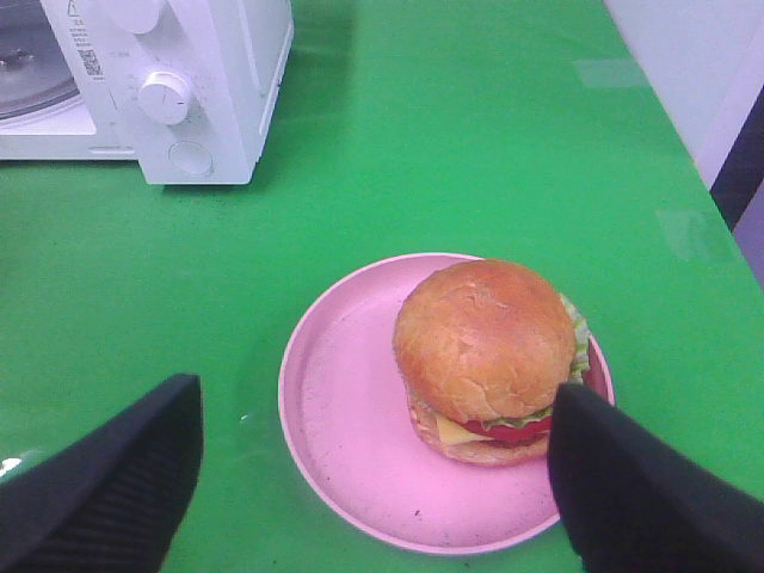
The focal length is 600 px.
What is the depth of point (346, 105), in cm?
63.8
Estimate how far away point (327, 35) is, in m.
0.744
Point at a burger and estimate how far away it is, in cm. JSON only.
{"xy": [484, 346], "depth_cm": 30.7}
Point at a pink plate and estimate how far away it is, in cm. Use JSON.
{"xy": [347, 418], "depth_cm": 38.4}
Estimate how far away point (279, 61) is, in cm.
63.3
